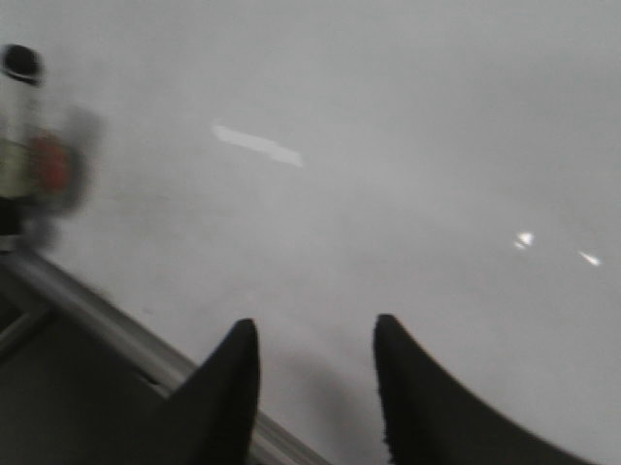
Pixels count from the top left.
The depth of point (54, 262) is 28.1 centimetres.
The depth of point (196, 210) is 22.7 centimetres.
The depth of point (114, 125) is 24.8 centimetres.
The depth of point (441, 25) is 17.1 centimetres.
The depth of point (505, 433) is 6.7 centimetres.
